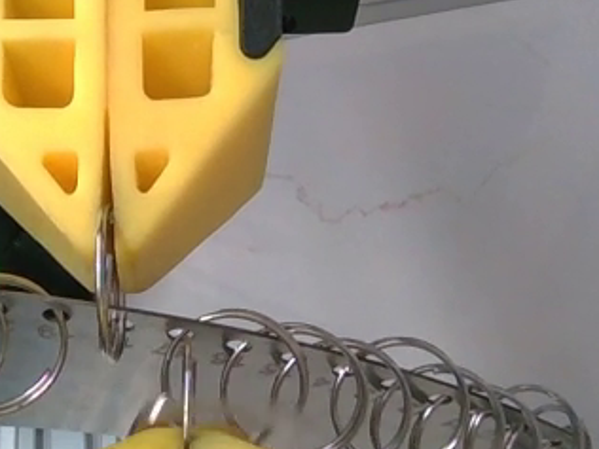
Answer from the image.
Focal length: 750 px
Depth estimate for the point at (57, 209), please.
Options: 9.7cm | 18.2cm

9.7cm

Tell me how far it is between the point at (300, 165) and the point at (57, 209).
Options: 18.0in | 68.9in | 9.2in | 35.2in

18.0in

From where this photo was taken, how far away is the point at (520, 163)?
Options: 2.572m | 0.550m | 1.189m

0.550m

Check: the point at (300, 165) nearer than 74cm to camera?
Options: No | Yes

Yes

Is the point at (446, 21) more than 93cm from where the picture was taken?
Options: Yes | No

No

